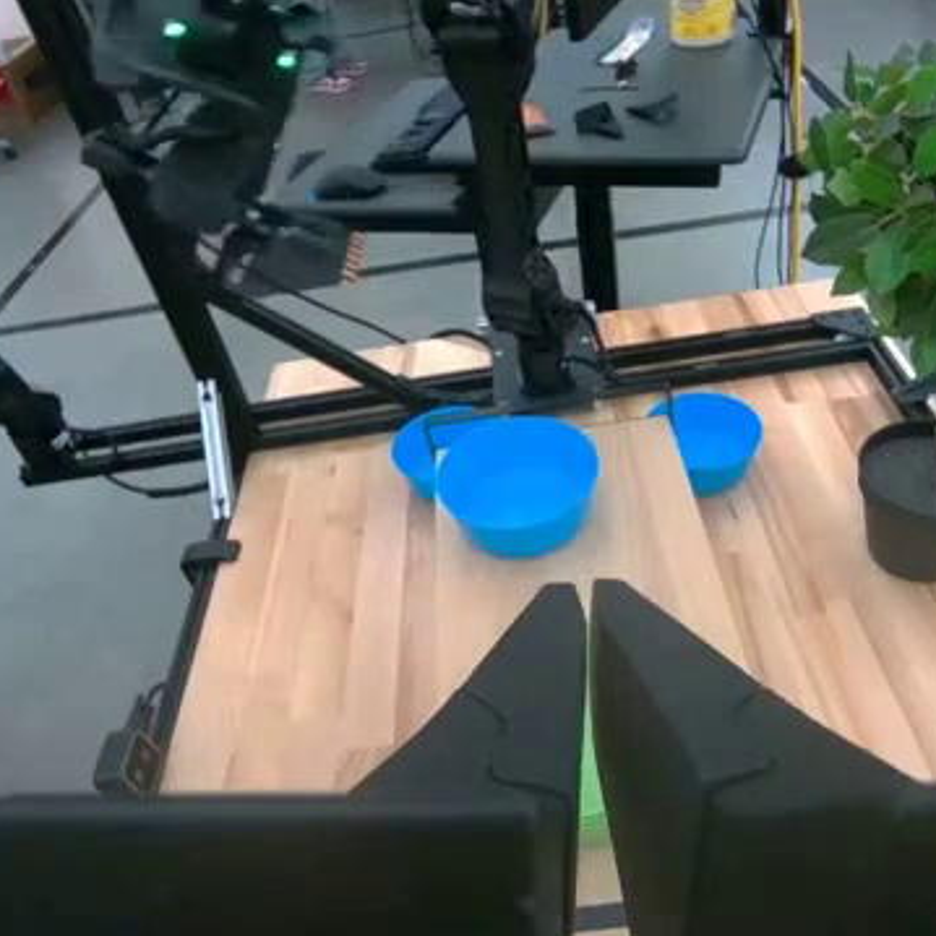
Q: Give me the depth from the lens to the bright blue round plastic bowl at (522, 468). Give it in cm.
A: 64.4
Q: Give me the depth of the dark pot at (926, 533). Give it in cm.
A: 66.8
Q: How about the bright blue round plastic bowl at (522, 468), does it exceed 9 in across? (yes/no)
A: no
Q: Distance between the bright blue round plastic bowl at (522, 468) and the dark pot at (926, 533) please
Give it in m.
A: 0.326
